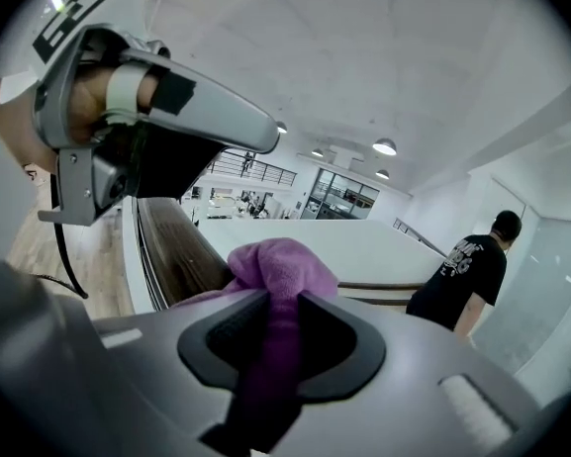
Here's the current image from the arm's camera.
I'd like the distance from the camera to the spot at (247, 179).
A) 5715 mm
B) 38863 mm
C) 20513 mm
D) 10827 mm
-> A
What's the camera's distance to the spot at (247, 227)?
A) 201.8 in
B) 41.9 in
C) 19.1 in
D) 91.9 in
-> D
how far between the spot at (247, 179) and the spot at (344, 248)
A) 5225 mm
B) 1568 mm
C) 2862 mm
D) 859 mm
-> A
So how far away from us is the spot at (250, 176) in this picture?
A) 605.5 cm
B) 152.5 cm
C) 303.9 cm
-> A
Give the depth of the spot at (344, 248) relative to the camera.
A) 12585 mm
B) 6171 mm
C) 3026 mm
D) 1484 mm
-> D
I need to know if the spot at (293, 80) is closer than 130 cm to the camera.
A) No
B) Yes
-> A
